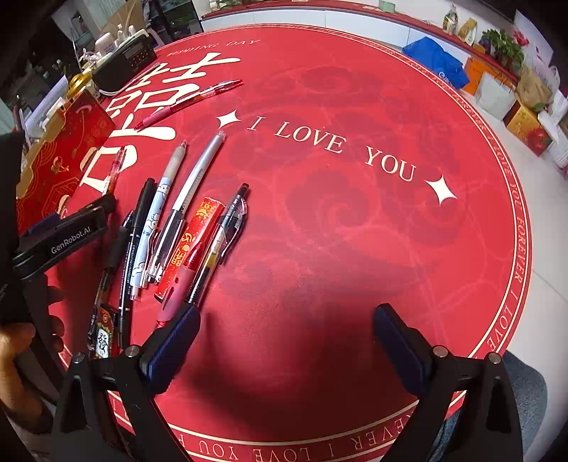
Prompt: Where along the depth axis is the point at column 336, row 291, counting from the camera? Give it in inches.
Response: Approximately 4.8 in.

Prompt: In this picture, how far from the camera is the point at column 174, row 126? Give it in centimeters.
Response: Estimated at 18.8 cm.

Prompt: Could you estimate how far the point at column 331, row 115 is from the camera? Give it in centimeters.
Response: 16.5 cm or so.

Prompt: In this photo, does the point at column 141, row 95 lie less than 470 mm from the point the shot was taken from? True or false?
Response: true

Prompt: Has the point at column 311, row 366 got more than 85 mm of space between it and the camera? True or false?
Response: true

